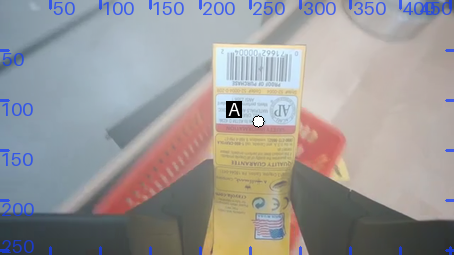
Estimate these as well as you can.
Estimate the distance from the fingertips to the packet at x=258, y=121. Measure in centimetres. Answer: 2.8 cm
